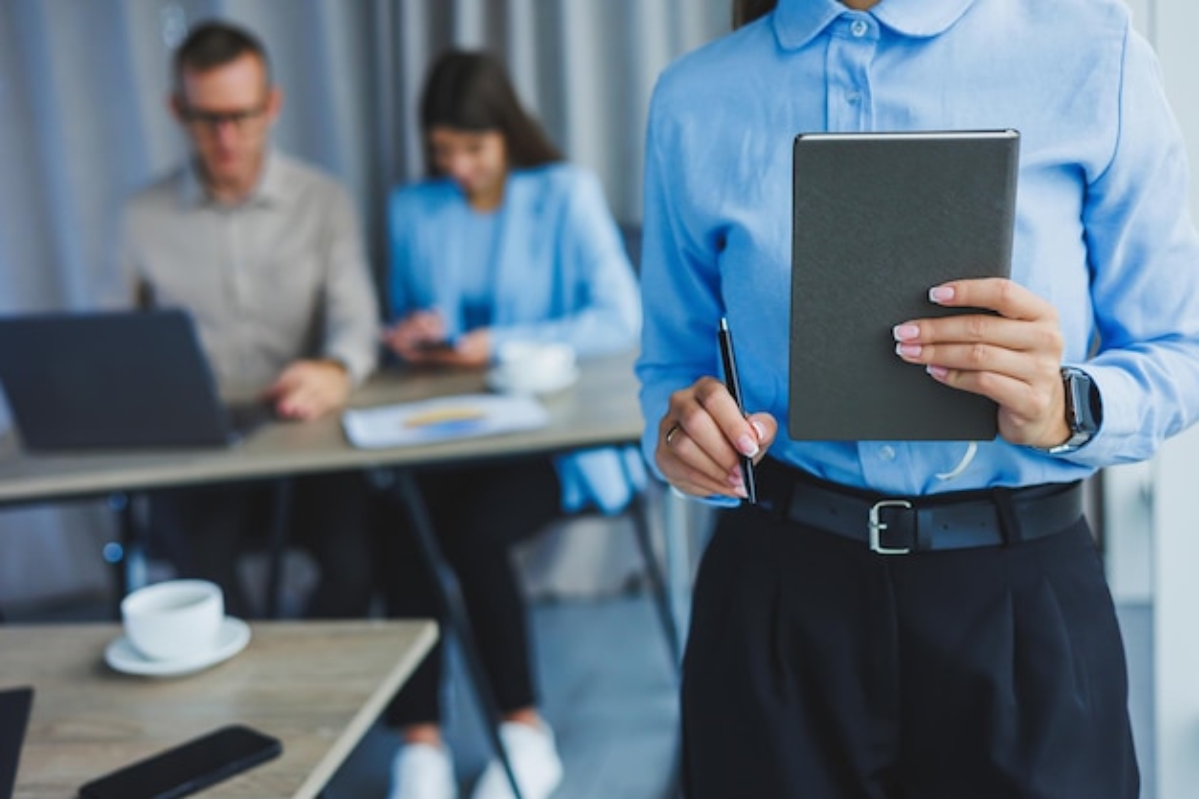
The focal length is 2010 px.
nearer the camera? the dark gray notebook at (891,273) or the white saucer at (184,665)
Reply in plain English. Of the white saucer at (184,665) and the dark gray notebook at (891,273), the one nearer the lens is the dark gray notebook.
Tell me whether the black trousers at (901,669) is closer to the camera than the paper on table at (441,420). yep
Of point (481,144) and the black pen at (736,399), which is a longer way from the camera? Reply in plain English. Of the two, point (481,144) and the black pen at (736,399), the farther is point (481,144).
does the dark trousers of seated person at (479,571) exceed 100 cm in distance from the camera yep
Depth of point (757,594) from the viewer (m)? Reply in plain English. Along the camera's viewing axis, point (757,594) is 1.675 m out.
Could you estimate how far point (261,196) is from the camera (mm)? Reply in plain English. The depth of point (261,196) is 3317 mm.
